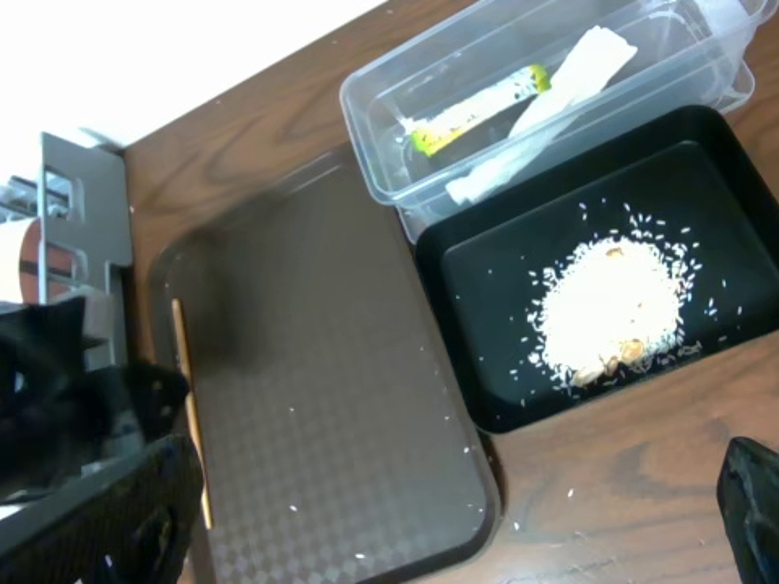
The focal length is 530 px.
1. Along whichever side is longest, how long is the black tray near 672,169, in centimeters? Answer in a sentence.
Taking its longest dimension, the black tray near 672,169 measures about 28.0 cm.
